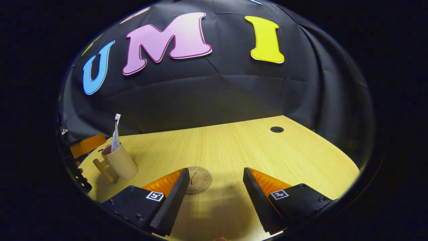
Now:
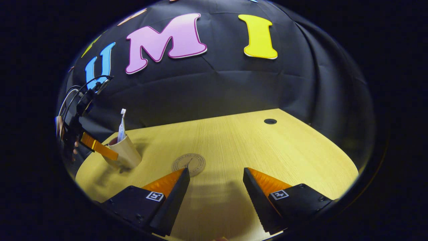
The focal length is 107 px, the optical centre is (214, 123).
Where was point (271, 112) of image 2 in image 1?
[276, 119]
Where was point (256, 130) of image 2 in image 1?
[262, 138]
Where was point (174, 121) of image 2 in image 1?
[173, 128]
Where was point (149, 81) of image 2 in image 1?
[148, 84]
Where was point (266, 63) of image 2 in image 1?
[273, 68]
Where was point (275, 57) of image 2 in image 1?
[282, 61]
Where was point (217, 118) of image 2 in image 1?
[219, 125]
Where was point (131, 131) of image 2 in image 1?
[126, 137]
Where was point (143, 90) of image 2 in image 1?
[141, 93]
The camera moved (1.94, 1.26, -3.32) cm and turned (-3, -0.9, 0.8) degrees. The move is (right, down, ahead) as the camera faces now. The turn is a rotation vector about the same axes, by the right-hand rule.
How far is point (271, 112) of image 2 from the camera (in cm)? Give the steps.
Match in image 1: (276, 119)
Lens distortion: too large to triangulate
Depth by eye: about 48.4 cm
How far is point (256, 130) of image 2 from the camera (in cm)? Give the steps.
Match in image 1: (262, 138)
Lens distortion: too large to triangulate
Depth by eye: about 36.6 cm
